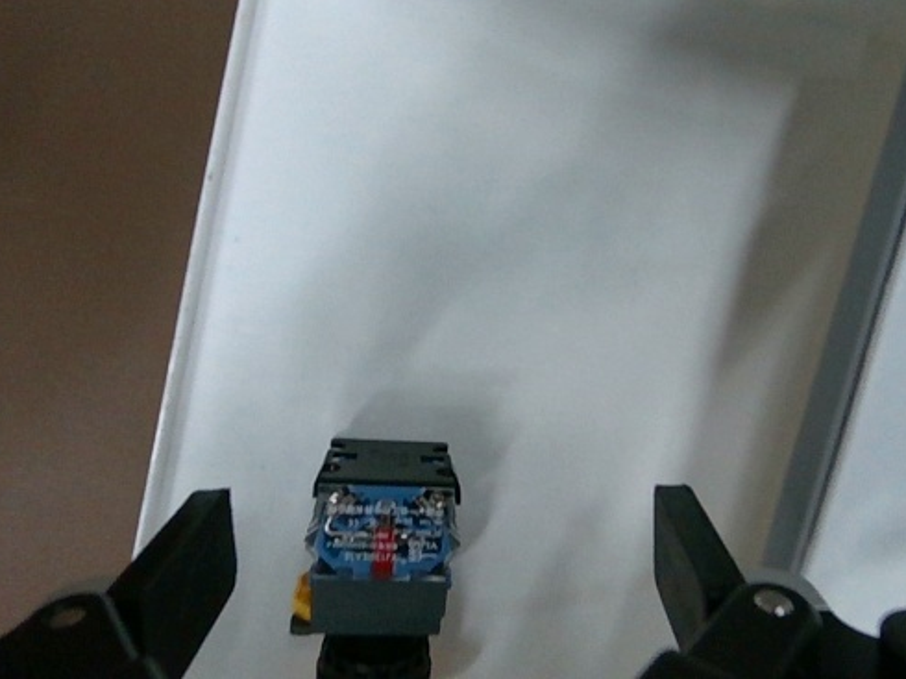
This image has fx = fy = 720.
Query: Is the gripper going to be short of the drawer at (237, 145) even after moving 5.1 cm in the direction it points? (Y/N)
Result: N.
Query: My camera shows the drawer at (237, 145); should I move up or down in this frame to point straight at it?
Result: Up.
Query: Looking at the image, how far left or right of the fingertips is the button at (381, 539)? (Unit: centimeters)
Result: 1.5 cm to the left.
Query: how far up or down should you move the gripper, in its own frame, to line up on the button at (381, 539)? (Unit: centimeters)
Result: 1.3 cm down.
Query: Depth estimate for the button at (381, 539), please. (Unit: centimeters)
Result: Roughly 17.1 cm.
Query: Quick one: lateral offset from the jaws to the drawer at (237, 145)? (Unit: centimeters)
Result: 5.4 cm to the left.
